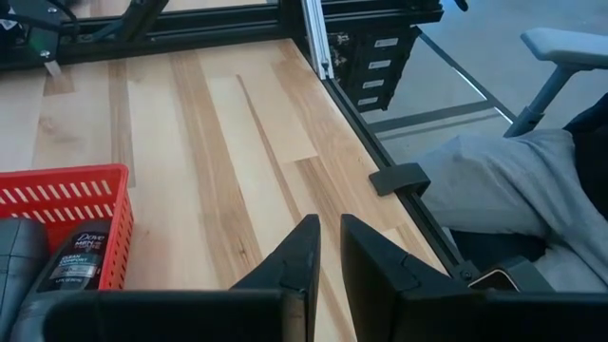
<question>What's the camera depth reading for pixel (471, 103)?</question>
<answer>1776 mm.</answer>
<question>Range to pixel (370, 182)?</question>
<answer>309 mm.</answer>
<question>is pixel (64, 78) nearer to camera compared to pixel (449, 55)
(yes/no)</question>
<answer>Yes.</answer>
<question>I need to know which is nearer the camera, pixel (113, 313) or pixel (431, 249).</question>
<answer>Pixel (113, 313).</answer>
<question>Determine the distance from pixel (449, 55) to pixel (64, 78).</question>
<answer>2246 mm.</answer>
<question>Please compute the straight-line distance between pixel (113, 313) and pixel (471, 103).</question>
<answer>2046 mm.</answer>
